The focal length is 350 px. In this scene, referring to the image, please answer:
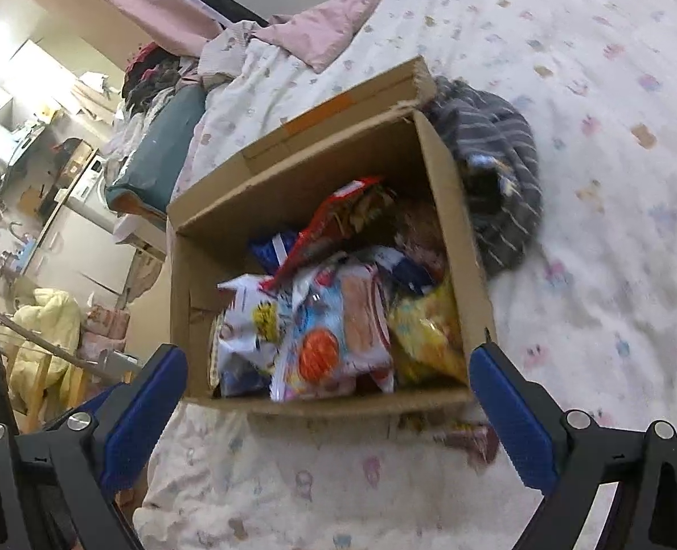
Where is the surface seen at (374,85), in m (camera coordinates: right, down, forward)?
(0.043, -0.218, 0.363)

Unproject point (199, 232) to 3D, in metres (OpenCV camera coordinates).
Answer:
(-0.149, -0.044, 0.354)

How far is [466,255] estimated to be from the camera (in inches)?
8.15

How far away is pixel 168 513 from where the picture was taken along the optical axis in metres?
0.34

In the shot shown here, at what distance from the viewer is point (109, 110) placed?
7.591 ft

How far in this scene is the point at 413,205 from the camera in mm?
265

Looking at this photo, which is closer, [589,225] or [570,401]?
[570,401]

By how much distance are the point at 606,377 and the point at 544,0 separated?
1.627ft

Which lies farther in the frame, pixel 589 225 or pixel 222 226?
pixel 222 226

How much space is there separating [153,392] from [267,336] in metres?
0.20

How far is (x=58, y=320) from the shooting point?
1.66 m

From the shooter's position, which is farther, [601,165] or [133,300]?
[133,300]

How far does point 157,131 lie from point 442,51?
59.1cm

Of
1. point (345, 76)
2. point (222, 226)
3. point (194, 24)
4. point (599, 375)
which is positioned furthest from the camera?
point (194, 24)

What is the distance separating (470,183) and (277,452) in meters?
0.30

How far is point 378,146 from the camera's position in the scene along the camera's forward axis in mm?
245

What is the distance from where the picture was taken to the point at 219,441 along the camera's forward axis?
352 mm

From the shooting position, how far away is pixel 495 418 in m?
0.09

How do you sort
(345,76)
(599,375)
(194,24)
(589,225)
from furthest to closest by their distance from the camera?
(194,24) → (345,76) → (589,225) → (599,375)

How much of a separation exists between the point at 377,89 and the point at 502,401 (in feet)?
1.23

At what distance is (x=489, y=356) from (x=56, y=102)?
11.249 feet

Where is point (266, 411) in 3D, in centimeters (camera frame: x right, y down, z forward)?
(-5.0, 9.8, 23.3)

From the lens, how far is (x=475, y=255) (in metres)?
0.23
